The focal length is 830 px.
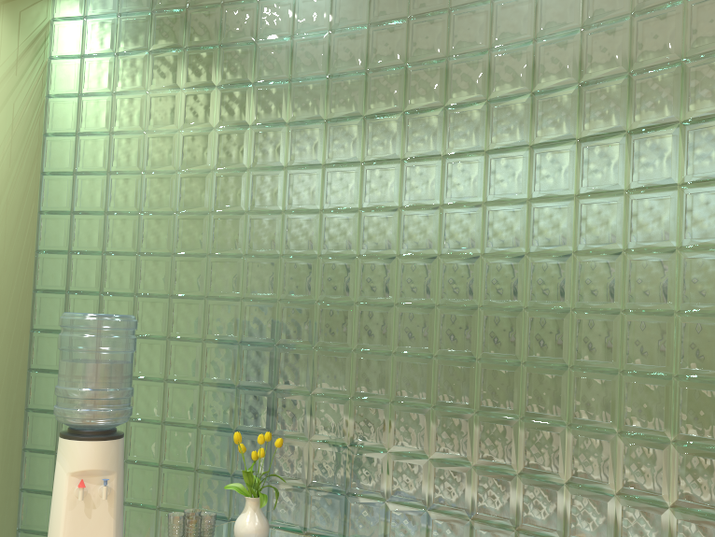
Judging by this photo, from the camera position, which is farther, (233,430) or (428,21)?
(233,430)

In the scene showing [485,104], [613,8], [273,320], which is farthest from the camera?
[273,320]

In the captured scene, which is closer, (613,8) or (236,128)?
(613,8)

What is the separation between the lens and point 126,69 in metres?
4.12

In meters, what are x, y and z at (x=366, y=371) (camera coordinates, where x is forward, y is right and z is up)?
(3.45, 0.04, -0.43)

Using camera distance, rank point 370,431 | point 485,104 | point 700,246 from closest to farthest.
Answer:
point 700,246 → point 485,104 → point 370,431

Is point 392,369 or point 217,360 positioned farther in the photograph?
point 217,360

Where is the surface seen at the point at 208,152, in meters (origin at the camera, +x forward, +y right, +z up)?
(3.91, -0.70, 0.55)

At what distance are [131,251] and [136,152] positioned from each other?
19.2 inches

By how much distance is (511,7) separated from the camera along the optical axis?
3.17m

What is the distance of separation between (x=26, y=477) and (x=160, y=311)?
1.11 metres

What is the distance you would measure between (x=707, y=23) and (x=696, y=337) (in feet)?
3.18

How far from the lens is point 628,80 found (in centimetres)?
278

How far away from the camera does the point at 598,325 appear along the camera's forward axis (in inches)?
110

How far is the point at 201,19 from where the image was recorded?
157 inches

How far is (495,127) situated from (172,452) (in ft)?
6.88

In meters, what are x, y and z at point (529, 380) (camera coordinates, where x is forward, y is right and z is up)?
(2.99, 0.62, -0.41)

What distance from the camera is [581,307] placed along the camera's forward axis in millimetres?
2858

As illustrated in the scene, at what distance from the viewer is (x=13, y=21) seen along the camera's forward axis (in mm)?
4008

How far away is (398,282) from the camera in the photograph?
3393 mm

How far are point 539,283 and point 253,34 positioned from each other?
6.03 ft

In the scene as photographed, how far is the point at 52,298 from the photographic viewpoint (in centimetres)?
415

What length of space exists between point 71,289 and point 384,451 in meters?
1.83
